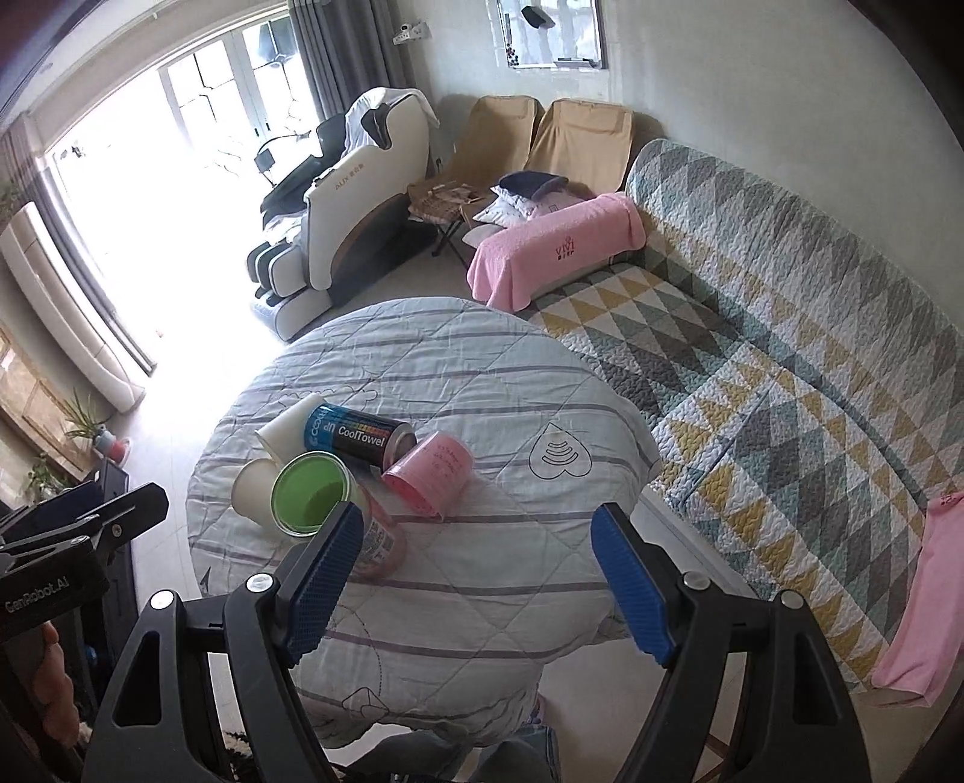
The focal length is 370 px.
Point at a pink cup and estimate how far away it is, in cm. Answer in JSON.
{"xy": [431, 473], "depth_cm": 31.8}
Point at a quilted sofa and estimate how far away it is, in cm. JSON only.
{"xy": [784, 386], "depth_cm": 74.5}
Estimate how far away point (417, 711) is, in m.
0.243
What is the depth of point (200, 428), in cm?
153.4
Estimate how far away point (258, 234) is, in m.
2.067
